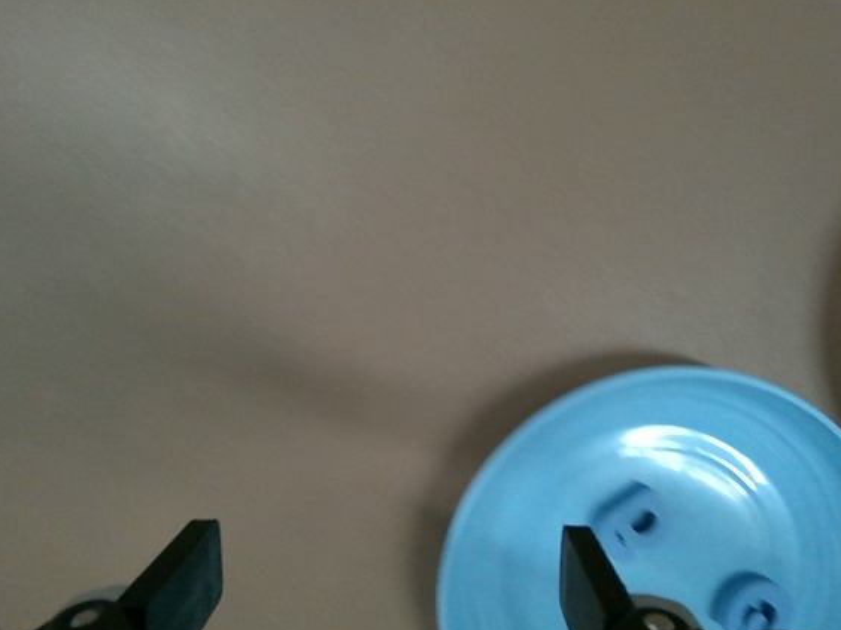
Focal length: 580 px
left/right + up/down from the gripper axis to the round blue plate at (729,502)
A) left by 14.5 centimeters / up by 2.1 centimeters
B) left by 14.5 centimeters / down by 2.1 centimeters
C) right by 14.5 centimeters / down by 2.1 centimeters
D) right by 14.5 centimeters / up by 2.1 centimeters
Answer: C)
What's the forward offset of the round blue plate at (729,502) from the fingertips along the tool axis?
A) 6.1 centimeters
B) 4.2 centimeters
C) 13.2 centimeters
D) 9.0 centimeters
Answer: D)
